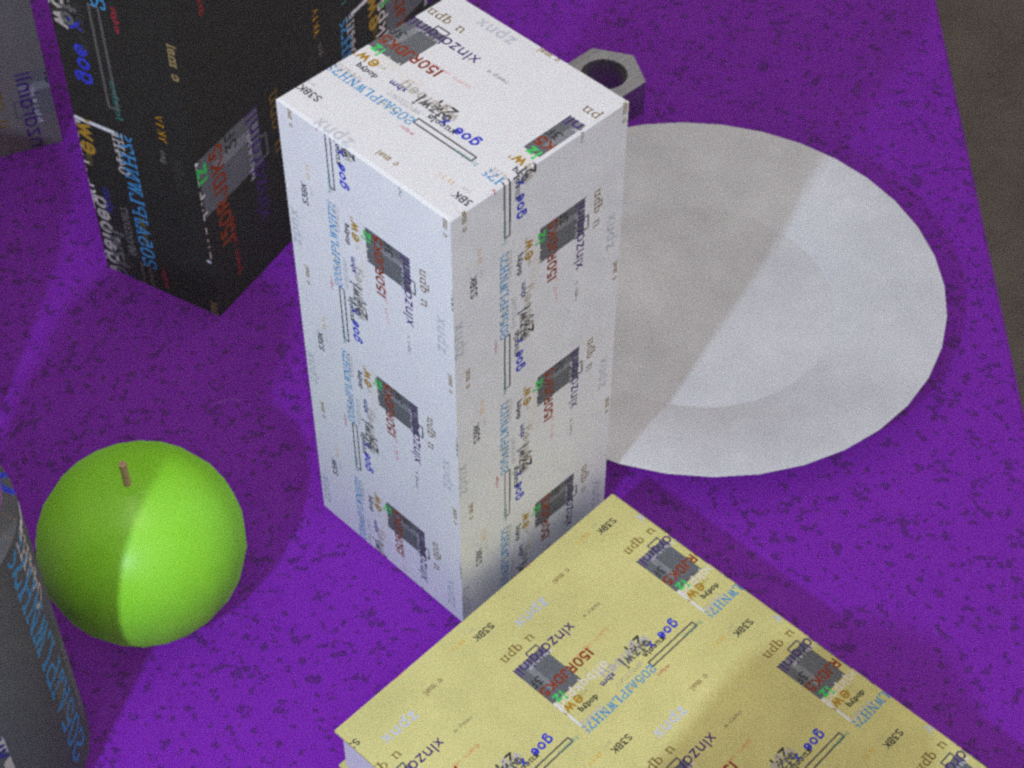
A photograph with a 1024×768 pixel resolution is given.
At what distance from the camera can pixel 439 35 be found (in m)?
0.547

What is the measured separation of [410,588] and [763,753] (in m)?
0.139

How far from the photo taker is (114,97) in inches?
26.33

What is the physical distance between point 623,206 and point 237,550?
243 millimetres

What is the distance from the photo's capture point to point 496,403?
568 mm

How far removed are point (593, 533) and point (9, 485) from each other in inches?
8.09

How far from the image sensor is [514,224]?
51.9 centimetres

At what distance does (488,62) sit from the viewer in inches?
21.19

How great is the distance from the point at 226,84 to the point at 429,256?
0.622 ft

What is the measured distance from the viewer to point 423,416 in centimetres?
57.0

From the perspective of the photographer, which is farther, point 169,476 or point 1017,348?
point 1017,348

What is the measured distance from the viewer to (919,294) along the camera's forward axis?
72.2 cm

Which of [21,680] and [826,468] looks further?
[826,468]

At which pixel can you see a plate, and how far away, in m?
(761, 304), 0.731 m

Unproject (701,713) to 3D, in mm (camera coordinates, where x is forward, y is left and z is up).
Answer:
(587, -60, -104)

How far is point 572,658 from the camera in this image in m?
0.600

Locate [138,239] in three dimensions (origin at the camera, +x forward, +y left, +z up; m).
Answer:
(0.723, 0.145, 0.056)

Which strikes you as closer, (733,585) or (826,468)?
(733,585)
